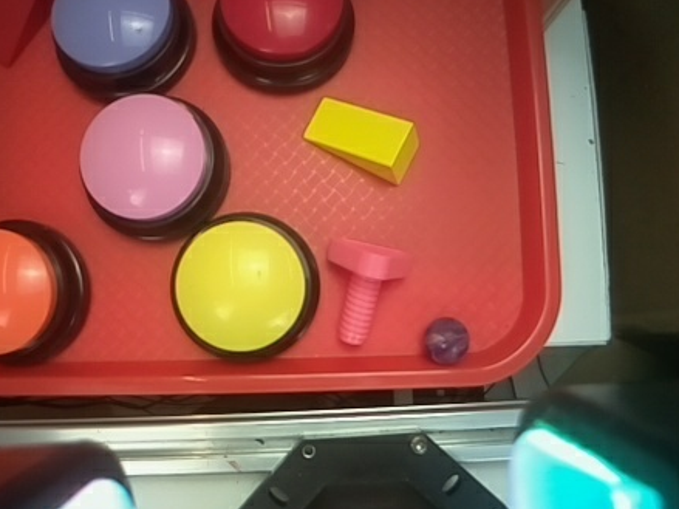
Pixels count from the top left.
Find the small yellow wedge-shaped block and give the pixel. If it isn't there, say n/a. (364, 138)
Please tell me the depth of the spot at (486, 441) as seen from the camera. 28.5 centimetres
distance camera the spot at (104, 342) 30.5 centimetres
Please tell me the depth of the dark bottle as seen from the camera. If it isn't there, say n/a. n/a
